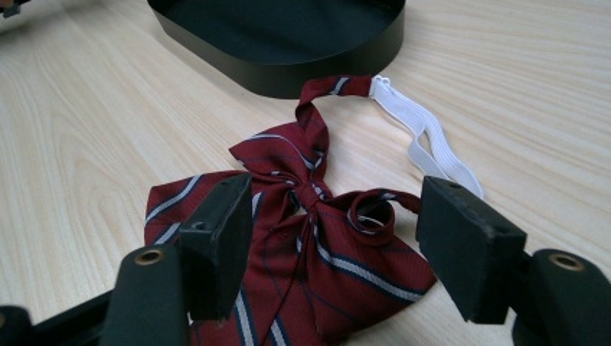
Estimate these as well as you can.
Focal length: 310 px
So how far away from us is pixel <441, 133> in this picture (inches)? 7 in
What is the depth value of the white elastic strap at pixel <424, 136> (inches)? 7 in
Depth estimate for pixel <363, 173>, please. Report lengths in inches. 7 in
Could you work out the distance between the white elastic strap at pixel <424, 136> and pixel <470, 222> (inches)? 5 in
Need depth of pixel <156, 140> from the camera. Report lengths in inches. 9 in
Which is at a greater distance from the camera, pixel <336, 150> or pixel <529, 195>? pixel <336, 150>
